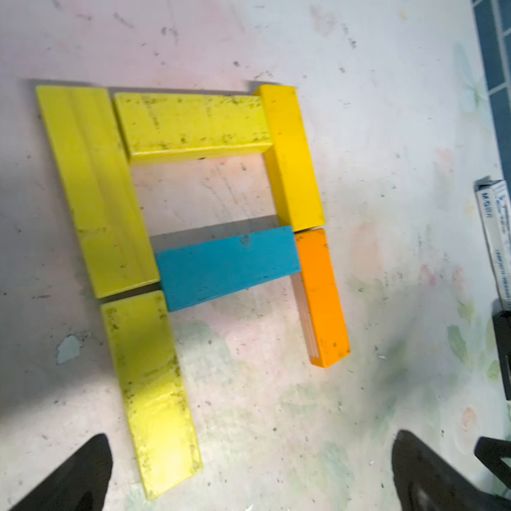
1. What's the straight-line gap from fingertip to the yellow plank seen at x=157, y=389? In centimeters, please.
6.3
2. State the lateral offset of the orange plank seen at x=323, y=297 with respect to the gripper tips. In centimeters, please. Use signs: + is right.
5.0
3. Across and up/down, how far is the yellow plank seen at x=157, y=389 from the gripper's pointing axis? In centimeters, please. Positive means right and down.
-4.6, 2.2
